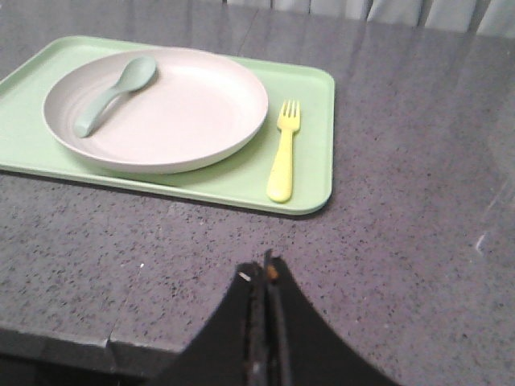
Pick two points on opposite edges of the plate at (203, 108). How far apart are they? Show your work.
True size ≈ 21.7 cm
Edge pixels: (43, 110), (266, 110)
Size in the image = 266 − 43 = 223 px
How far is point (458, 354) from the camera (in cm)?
25.9
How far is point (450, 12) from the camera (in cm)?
67.4
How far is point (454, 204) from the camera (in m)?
0.365
